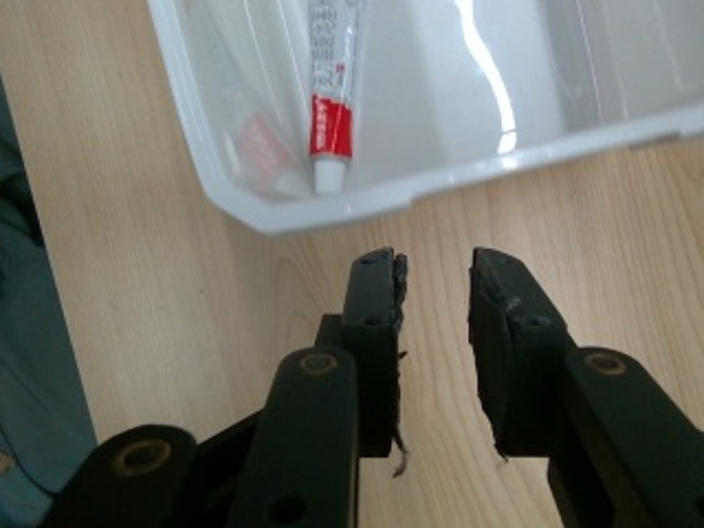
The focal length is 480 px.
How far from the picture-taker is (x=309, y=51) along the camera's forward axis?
0.827 ft

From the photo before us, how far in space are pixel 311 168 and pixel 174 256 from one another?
88 mm

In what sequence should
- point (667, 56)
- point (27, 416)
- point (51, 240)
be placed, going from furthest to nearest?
point (27, 416) → point (51, 240) → point (667, 56)

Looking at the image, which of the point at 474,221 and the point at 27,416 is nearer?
the point at 474,221

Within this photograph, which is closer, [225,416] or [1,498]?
[225,416]

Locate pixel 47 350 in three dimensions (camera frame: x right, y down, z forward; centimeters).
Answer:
(-22.5, 6.5, 37.5)

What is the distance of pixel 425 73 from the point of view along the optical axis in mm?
245

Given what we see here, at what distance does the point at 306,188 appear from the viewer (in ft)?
0.841

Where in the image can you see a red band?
(331, 128)

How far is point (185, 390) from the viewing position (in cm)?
27.1

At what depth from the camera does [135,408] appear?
0.275m

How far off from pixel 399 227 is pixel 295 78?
95 mm

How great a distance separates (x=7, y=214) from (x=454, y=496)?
387 millimetres

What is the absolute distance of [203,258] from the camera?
0.266 meters

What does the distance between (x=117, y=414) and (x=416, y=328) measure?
0.566 ft

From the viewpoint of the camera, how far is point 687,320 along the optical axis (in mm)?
235

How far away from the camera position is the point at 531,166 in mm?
237

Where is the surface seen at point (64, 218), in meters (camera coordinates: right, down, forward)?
(-0.156, -0.025, 0.275)
